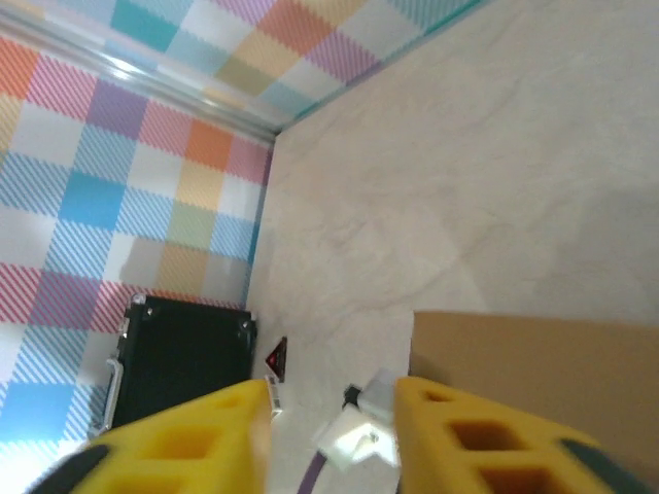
Operator: I need the depth offset of the spot at pixel (244, 279) relative to the brown panel @ (535, 382), please. A rough figure will do.
Robot: 68 cm
Operator: what is distance of the spot at pixel (390, 33) to the camera
A rough figure will do.
Robot: 57 cm
Operator: Which lies at the greater depth: the spot at pixel (406, 38) or the spot at pixel (63, 94)?
Robot: The spot at pixel (63, 94)
Operator: Can you tell how far the spot at pixel (289, 122) is from the camera? A rough figure will do.
Robot: 84 cm
